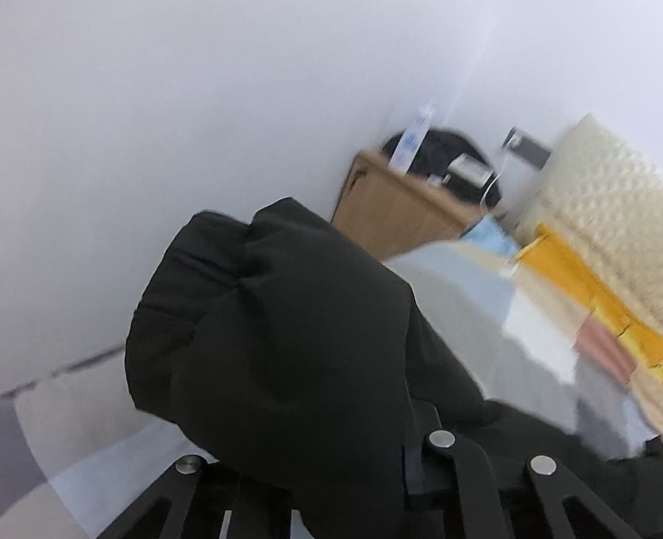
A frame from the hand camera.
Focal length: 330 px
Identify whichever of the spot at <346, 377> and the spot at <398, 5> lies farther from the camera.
the spot at <398, 5>
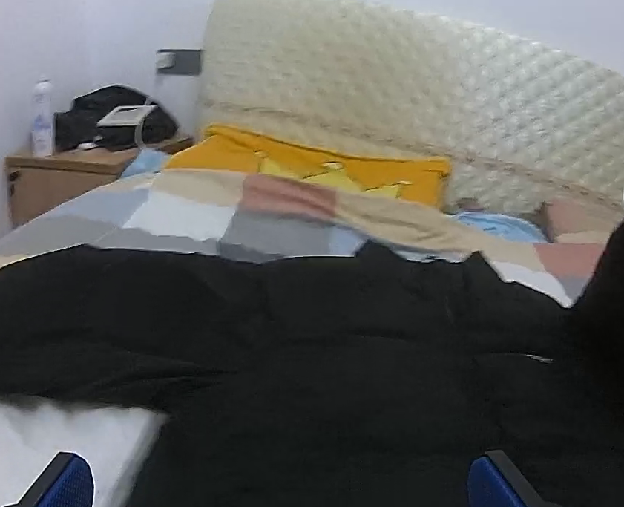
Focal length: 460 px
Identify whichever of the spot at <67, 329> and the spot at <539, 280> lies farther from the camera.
the spot at <539, 280>
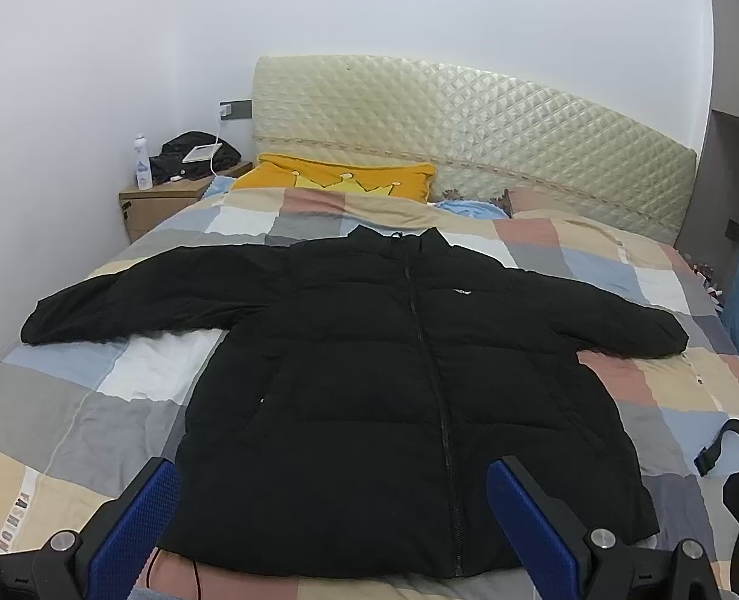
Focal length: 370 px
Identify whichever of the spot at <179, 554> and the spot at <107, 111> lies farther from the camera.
the spot at <107, 111>
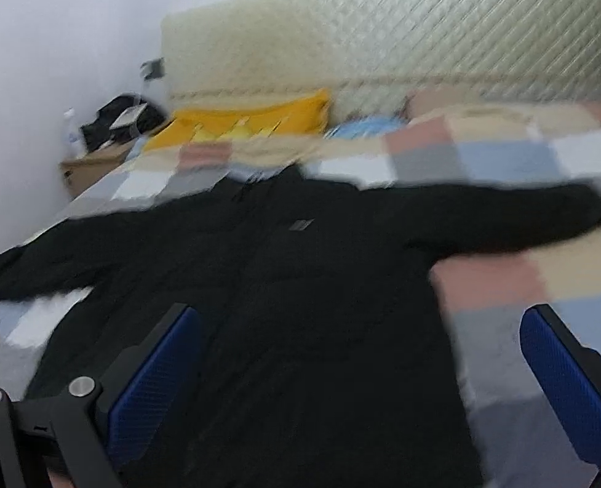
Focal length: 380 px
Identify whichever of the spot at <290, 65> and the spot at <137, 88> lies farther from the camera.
the spot at <137, 88>
